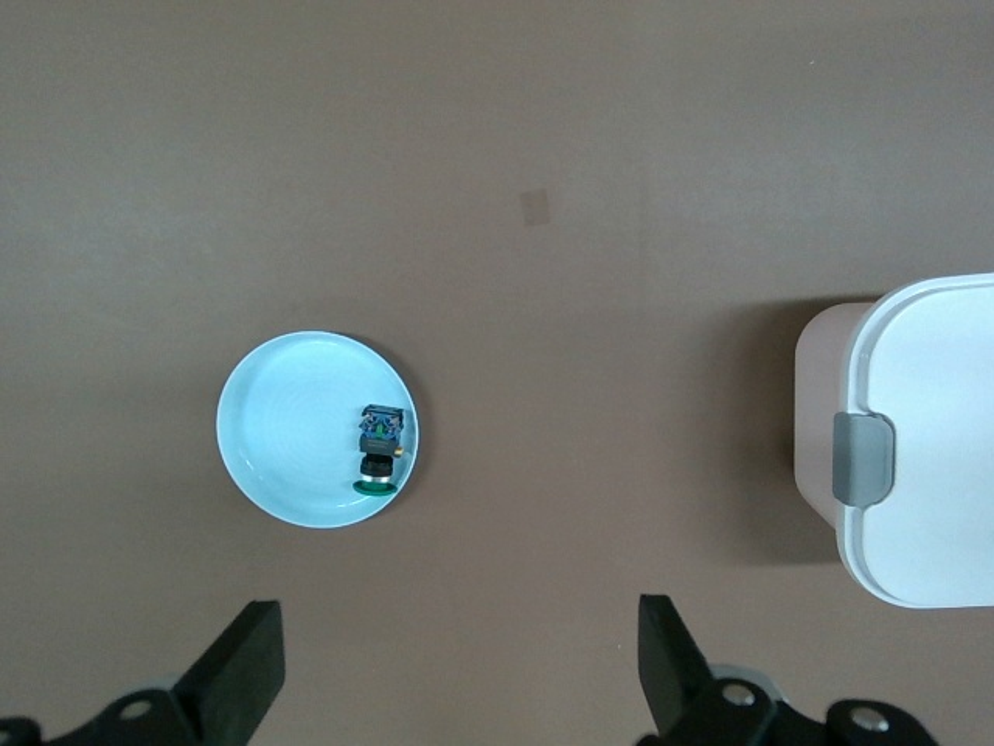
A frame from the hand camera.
[request] Side offset from my fingertips to the light blue plate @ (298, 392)?
A) 178 mm right
B) 178 mm left
[reply] B
[request] How far should I advance the hand so its fingertips are level with the light blue plate?
A) 209 mm
B) 394 mm
[reply] B
[request] Where is the light blue plate vertically relative to where my hand is pointing, in the wrist camera image?
[reply] 16 mm up
